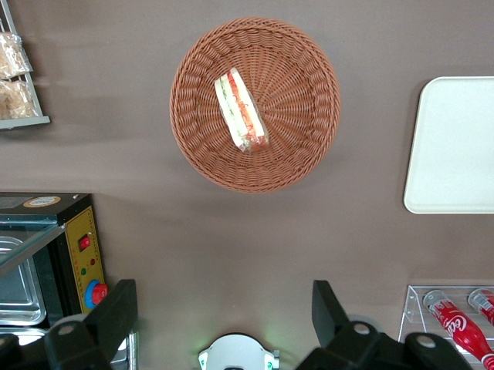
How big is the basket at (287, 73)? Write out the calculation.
Real size ≈ 29.0 cm
Opposite edges: (255, 18), (255, 192)
Size in the image = 192 - 18 = 174 px
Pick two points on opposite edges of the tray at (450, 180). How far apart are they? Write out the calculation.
Real size ≈ 26.9 cm
Opposite edges: (448, 77), (448, 213)
Size in the image = 213 - 77 = 136 px
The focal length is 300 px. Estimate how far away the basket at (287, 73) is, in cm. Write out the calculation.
Distance = focal length × real size / size in the image = 300 × 29.0 / 174 = 50.0 cm
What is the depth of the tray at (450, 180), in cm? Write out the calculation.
Distance = focal length × real size / size in the image = 300 × 26.9 / 136 = 59.3 cm
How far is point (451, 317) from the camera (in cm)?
59.4
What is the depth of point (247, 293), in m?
0.697
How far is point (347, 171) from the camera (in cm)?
60.0
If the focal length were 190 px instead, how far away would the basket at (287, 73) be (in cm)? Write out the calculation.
Distance = focal length × real size / size in the image = 190 × 29.0 / 174 = 31.7 cm
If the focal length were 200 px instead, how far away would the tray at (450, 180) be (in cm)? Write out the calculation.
Distance = focal length × real size / size in the image = 200 × 26.9 / 136 = 39.6 cm
